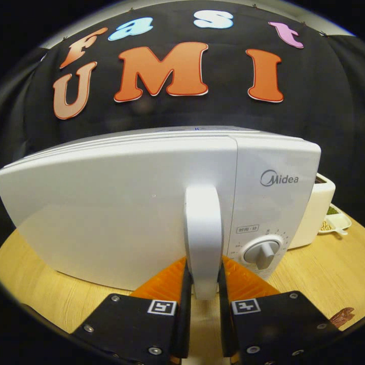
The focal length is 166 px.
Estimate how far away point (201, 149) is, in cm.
9.8
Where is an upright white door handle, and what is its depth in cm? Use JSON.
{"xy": [203, 238], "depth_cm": 9.1}
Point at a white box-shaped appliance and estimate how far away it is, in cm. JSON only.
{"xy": [315, 213], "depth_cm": 23.9}
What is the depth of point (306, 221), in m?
0.25
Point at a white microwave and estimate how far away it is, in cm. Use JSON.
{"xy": [116, 203], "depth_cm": 11.1}
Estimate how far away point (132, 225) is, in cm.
12.1
